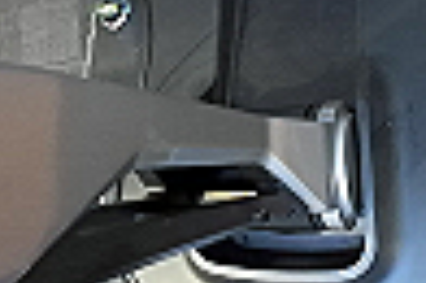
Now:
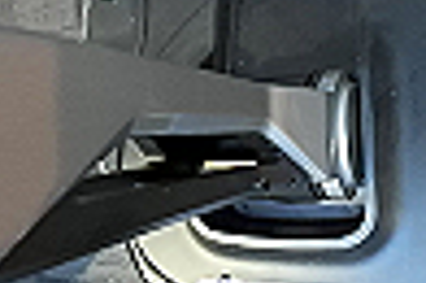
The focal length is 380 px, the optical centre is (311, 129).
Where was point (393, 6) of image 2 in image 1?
[389, 40]
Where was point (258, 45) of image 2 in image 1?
[258, 77]
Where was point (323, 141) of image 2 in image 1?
[323, 171]
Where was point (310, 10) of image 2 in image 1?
[309, 43]
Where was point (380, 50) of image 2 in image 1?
[377, 81]
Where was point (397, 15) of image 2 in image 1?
[394, 48]
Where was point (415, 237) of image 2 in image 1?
[415, 269]
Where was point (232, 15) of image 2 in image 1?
[233, 47]
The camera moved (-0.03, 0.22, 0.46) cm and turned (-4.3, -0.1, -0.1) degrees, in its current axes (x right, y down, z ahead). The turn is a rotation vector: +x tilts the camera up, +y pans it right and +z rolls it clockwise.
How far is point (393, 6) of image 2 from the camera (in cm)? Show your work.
Same point in image 1: (389, 40)
Lens distortion: small
Corrected for the turn = (389, 40) rotated by (4.3, 0.1, 0.1) degrees = (392, 9)
Shift in y = 9 - 6 = 3 px, too small to triangulate
Depth by eye ≈ 40.3 cm
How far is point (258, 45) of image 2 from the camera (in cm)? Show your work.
Same point in image 1: (258, 77)
Lens distortion: small
Corrected for the turn = (258, 77) rotated by (4.3, 0.1, 0.1) degrees = (258, 48)
Shift in y = 48 - 45 = 3 px, too small to triangulate
Depth by eye ≈ 48.3 cm
